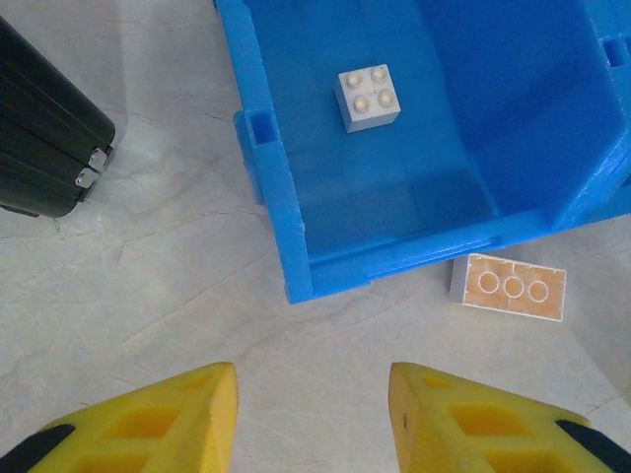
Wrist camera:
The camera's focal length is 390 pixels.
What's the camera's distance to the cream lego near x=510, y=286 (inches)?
9.2 in
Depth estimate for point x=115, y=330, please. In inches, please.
9.0 in
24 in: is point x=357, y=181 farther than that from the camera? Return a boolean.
False
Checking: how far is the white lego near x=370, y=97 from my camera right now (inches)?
9.2 in
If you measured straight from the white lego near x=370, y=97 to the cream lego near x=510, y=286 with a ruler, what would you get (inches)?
5.6 in
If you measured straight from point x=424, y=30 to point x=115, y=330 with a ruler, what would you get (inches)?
11.1 in
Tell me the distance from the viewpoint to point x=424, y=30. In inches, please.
10.5 in
